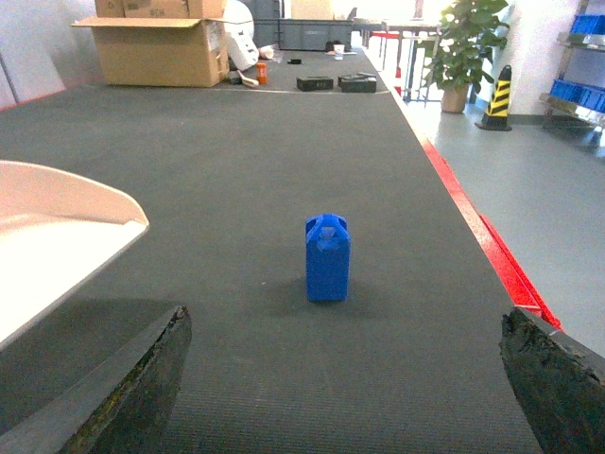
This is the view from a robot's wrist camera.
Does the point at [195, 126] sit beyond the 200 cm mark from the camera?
no
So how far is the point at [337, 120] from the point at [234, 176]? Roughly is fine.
49 cm
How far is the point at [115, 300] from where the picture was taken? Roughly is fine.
43 cm
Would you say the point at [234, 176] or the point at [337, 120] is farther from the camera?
the point at [337, 120]
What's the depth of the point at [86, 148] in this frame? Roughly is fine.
89 cm
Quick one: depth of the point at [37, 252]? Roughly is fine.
33 cm
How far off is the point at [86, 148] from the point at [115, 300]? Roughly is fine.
62 cm
